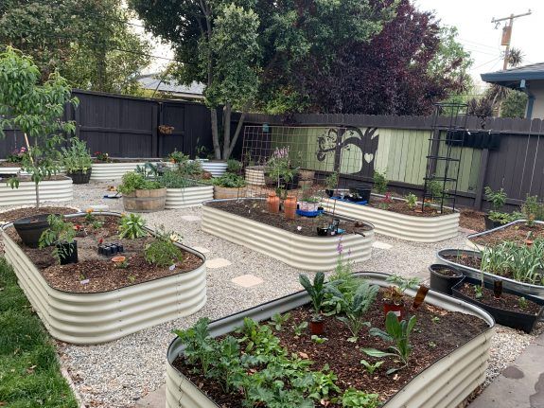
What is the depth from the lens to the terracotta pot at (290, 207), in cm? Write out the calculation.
Edges: (290, 196), (290, 219)
Real span across the line of sight ≈ 31.6 cm
Apparent span = 219 - 196 = 23 px
Focal length ≈ 410 px
Depth = focal length × real span / apparent span = 410 × 31.6 / 23 = 563.3 cm
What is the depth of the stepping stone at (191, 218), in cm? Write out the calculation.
Edges: (180, 217), (200, 218)
Real span across the line of sight ≈ 33.2 cm
Apparent span = √((200 - 180)² + (218 - 217)²) = 20 px
Depth = focal length × real span / apparent span = 410 × 33.2 / 20 = 680.6 cm
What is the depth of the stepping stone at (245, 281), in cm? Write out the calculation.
Edges: (231, 281), (263, 281)
Real span across the line of sight ≈ 33.5 cm
Apparent span = 263 - 231 = 32 px
Depth = focal length × real span / apparent span = 410 × 33.5 / 32 = 429.2 cm
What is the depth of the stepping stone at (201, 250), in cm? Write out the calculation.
Edges: (193, 246), (208, 252)
Real span across the line of sight ≈ 21.2 cm
Apparent span = √((208 - 193)² + (252 - 246)²) = 16 px
Depth = focal length × real span / apparent span = 410 × 21.2 / 16 = 543.2 cm
